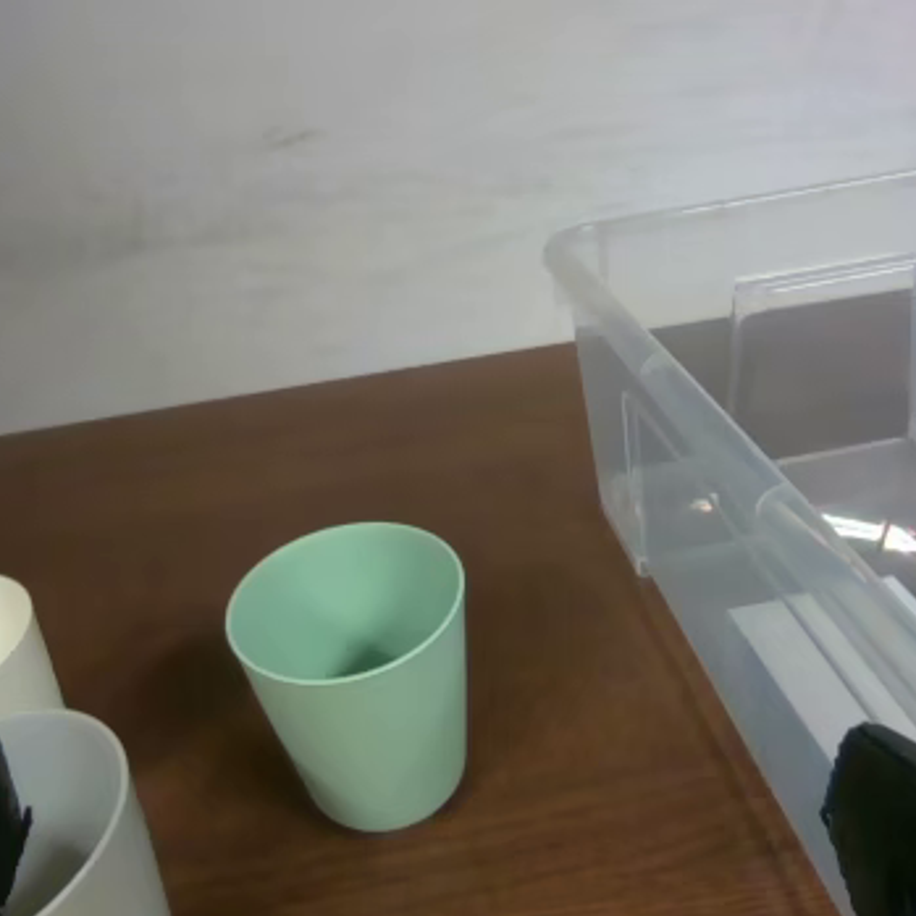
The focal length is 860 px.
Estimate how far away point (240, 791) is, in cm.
31.8
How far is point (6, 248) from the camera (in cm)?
57.8
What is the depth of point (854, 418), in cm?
44.5
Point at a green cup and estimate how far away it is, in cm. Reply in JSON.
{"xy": [345, 612], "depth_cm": 31.6}
